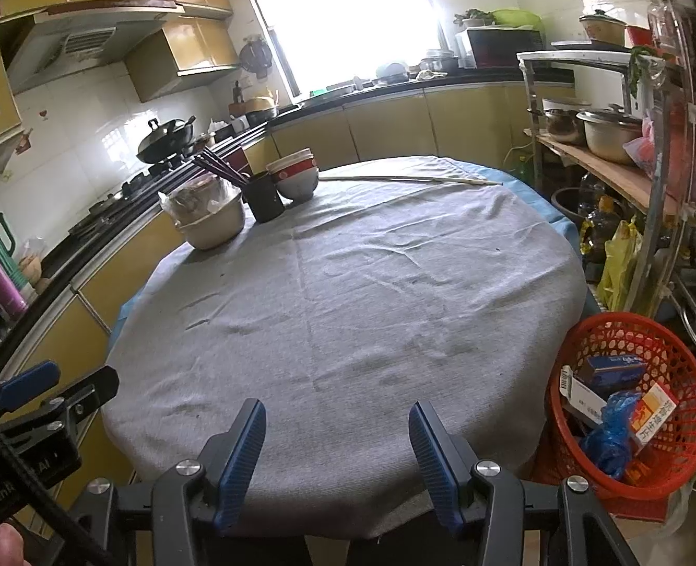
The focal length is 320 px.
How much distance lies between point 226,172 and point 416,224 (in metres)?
0.446

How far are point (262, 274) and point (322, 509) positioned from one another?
38.4 centimetres

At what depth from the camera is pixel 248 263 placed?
564 mm

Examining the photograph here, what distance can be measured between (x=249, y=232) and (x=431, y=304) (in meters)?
0.482

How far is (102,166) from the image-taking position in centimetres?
111.6

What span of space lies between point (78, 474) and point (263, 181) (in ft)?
2.654

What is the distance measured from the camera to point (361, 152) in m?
1.638

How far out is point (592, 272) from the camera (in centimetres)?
76.7

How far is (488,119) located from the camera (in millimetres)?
1400

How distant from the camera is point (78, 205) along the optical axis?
99.3 cm

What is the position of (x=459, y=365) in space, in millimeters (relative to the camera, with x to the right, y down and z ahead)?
(102, 72, 273)

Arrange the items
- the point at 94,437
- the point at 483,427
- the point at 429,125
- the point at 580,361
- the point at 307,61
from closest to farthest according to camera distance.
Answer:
the point at 483,427 → the point at 580,361 → the point at 94,437 → the point at 429,125 → the point at 307,61

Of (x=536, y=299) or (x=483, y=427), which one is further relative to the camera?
(x=536, y=299)

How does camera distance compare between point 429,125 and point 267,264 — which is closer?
point 267,264

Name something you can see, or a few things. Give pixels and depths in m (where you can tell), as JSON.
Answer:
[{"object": "table", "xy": [329, 292], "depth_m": 0.420}, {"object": "dark chopstick cup", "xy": [264, 195], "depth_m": 0.689}, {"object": "red basket", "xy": [627, 402]}, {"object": "crumpled blue bag", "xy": [611, 433]}]

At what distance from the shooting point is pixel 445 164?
703 millimetres

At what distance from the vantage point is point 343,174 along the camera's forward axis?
0.832 meters

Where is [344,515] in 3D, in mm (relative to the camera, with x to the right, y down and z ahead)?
(-1, 179, 202)
